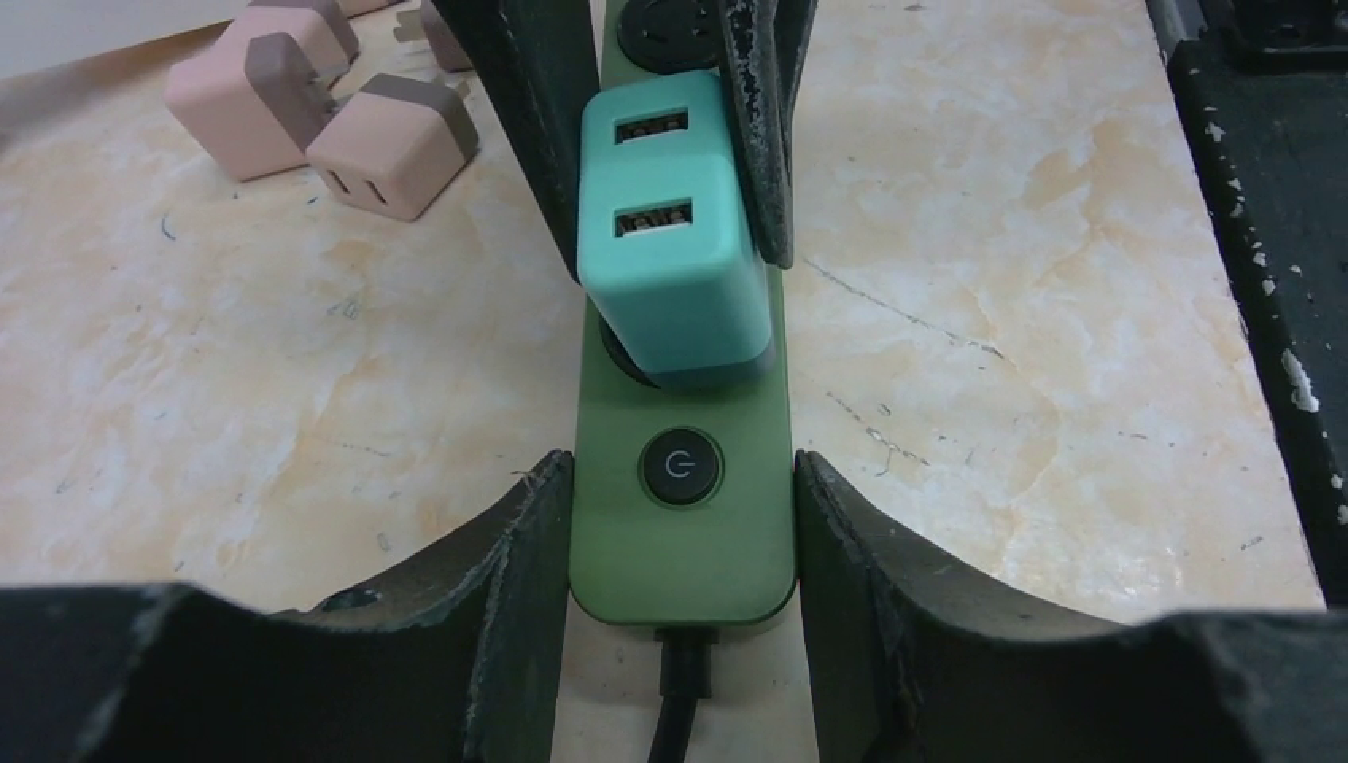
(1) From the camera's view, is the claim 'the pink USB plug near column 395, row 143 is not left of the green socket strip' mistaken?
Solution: yes
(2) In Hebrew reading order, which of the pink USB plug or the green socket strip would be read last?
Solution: the pink USB plug
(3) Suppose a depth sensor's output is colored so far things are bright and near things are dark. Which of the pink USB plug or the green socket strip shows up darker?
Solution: the green socket strip
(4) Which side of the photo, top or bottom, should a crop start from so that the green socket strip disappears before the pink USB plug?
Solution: bottom
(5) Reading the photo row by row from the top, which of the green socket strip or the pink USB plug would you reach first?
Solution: the pink USB plug
